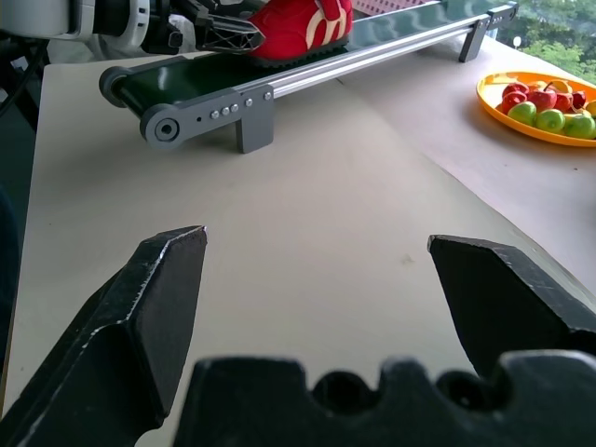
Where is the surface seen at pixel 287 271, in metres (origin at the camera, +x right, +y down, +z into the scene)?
(-0.006, 0.036, 0.274)

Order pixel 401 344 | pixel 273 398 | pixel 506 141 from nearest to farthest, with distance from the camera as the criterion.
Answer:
1. pixel 273 398
2. pixel 401 344
3. pixel 506 141

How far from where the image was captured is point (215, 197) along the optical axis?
0.33 metres

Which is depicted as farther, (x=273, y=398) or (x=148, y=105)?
(x=148, y=105)

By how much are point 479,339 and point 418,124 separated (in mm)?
421

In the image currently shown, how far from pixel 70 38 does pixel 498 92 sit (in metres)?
0.53

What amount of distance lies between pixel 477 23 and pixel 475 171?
1.085ft

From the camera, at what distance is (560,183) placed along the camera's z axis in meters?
0.39

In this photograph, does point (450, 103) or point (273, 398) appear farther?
point (450, 103)

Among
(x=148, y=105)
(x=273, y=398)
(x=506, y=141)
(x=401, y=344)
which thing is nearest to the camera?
(x=273, y=398)

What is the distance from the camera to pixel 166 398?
0.222 feet

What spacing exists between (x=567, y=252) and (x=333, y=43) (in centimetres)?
32.7

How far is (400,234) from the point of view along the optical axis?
1.010ft

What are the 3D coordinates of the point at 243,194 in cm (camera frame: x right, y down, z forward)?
(-4.7, -2.6, 33.8)

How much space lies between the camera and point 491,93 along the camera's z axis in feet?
1.73

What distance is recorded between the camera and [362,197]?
1.124ft

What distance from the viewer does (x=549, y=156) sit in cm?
42.3

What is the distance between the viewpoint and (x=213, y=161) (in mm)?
376

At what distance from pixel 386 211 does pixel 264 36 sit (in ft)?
0.70

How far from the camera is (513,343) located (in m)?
0.07

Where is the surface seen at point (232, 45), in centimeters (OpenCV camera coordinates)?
(-6.0, -16.8, 34.7)

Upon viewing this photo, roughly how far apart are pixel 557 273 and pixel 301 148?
0.26m
